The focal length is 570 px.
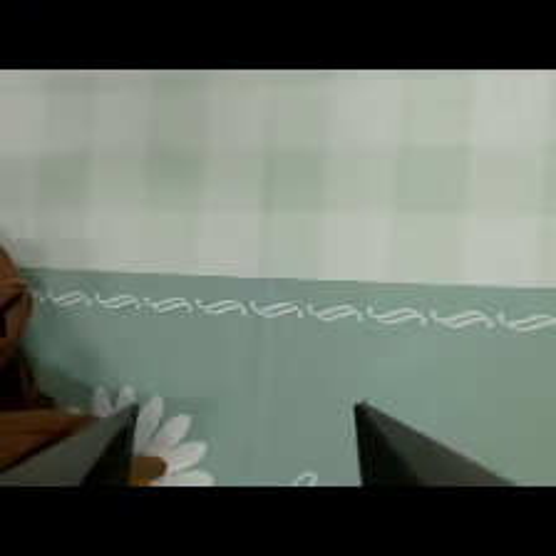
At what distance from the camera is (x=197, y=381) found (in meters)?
0.360

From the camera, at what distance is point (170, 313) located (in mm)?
367

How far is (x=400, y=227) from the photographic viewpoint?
33.5 centimetres

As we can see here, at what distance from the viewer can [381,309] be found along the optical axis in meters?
0.334

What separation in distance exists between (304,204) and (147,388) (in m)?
0.153

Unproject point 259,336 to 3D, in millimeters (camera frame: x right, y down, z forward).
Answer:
(11, 17, 351)

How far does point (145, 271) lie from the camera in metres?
0.373

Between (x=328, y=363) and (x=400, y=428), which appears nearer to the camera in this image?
(x=400, y=428)

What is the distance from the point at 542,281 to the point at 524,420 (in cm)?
7.6

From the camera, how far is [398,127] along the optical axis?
1.110 ft

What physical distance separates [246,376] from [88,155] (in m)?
0.186

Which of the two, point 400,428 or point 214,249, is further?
point 214,249

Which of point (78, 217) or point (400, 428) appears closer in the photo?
point (400, 428)

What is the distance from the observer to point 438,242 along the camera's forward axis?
12.94 inches

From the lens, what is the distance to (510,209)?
0.320m

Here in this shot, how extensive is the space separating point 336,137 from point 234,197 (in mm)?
72

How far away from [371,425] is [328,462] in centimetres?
16.7

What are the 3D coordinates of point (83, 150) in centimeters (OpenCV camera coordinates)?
(-10.9, -10.9, 39.1)

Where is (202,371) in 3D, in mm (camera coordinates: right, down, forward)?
(-25, 39, 359)

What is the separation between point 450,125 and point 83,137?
0.781ft

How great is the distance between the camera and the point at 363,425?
0.608 ft
